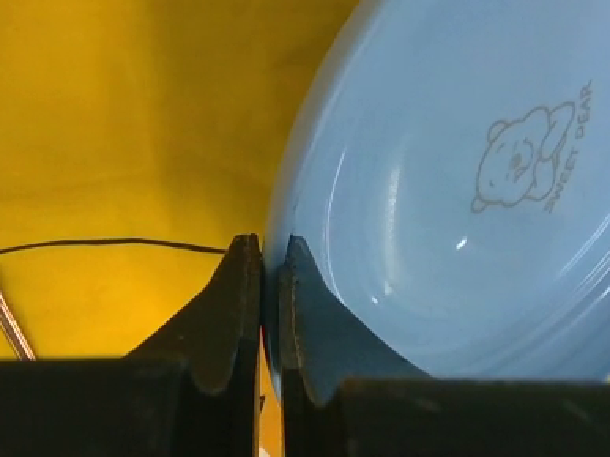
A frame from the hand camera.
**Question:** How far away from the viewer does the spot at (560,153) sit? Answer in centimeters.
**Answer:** Its depth is about 19.2 centimeters.

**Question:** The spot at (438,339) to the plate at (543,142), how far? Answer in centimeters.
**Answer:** About 7.0 centimeters apart.

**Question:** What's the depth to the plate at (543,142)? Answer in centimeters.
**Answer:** Around 18.6 centimeters.

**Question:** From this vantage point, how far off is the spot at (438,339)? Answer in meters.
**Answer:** The spot at (438,339) sits about 0.206 meters away.

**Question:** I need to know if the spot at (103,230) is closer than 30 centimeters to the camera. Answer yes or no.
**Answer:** yes

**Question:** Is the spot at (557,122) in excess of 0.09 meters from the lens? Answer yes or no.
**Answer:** yes

